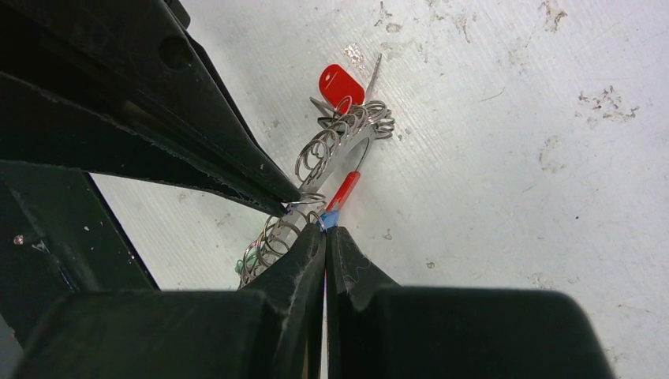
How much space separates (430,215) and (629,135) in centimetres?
14.2

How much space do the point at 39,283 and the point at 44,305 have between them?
19 mm

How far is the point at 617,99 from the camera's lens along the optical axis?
226mm

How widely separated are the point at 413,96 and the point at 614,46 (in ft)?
0.439

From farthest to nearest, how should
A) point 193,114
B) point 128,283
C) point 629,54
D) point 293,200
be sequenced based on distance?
point 128,283
point 629,54
point 293,200
point 193,114

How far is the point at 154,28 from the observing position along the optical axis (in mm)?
77

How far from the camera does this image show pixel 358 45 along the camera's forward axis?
24.2cm

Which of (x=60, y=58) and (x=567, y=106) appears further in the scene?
(x=567, y=106)

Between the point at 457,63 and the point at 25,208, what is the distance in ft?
1.175

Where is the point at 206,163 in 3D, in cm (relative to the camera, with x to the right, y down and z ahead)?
(-4.0, -0.8, 10.9)

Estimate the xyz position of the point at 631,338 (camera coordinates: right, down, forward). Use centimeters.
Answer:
(20.9, 10.4, 23.6)

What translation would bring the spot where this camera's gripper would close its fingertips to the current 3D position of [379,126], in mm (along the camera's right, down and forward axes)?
(37, -62, 94)

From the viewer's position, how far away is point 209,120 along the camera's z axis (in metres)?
0.100

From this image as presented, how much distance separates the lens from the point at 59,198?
10.91 inches

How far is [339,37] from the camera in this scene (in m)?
0.244

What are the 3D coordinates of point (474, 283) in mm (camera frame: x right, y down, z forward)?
(102, 68, 245)

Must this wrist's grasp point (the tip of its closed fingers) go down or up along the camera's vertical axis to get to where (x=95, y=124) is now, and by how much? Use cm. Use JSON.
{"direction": "up", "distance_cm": 3.3}

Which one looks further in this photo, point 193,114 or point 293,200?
point 293,200

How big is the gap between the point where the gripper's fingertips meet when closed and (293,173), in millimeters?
111

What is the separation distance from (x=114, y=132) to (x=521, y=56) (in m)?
0.246

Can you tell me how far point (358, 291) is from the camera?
2.97 inches

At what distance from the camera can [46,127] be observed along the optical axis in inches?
2.85

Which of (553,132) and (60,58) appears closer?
(60,58)

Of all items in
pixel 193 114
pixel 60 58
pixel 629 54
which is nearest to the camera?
pixel 60 58

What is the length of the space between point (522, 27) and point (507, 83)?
0.125 ft

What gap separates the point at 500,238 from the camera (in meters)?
0.241

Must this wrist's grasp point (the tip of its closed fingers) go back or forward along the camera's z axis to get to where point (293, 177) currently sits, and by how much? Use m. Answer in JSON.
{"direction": "forward", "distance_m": 0.105}
